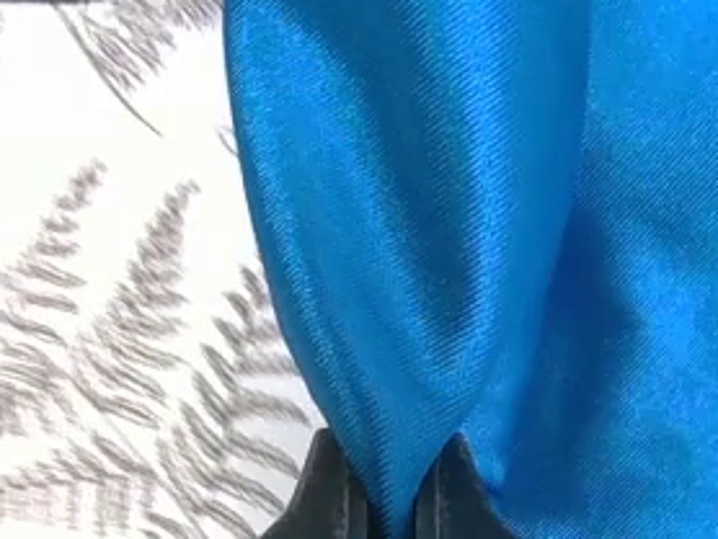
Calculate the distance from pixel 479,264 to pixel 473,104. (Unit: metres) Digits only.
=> 0.018
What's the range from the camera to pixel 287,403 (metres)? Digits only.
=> 0.170
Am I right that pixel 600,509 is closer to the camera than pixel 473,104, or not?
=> no
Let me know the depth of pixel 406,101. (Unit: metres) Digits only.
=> 0.120
